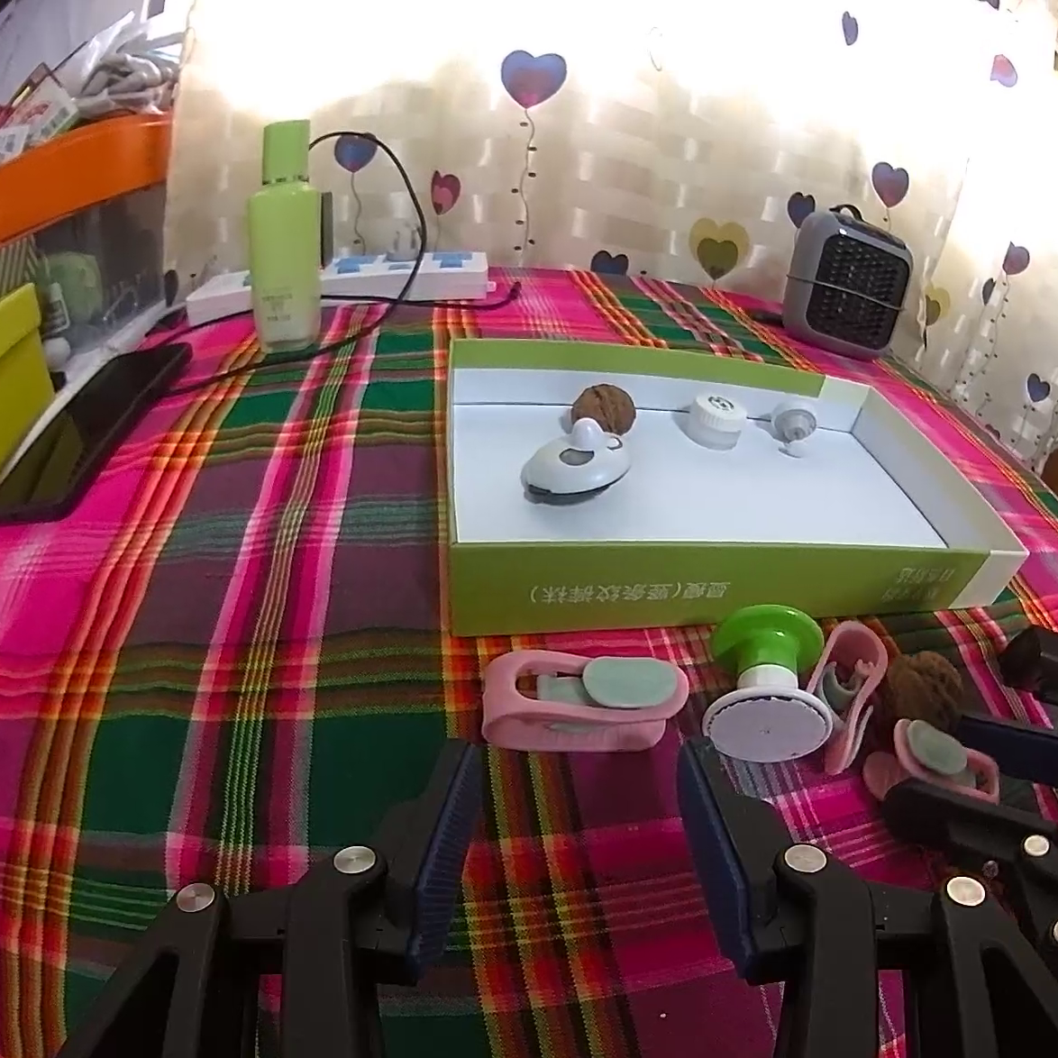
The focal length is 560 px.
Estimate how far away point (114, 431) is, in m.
0.197
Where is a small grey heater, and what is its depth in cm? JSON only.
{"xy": [849, 283], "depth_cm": 38.3}
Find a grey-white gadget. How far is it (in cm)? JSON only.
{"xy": [576, 460], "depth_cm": 19.4}
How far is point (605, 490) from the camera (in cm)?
21.7
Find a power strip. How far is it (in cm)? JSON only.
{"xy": [344, 283], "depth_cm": 34.2}
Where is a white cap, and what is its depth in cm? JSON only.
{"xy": [715, 420], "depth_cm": 24.2}
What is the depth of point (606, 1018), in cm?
9.6
